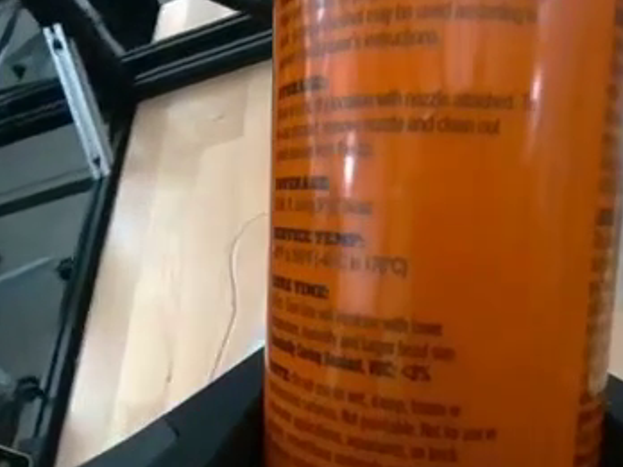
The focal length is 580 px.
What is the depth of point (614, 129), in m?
0.07
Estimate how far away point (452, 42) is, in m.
0.06
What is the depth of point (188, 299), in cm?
47.0
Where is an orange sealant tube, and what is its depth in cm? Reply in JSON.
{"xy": [455, 67], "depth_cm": 6.1}
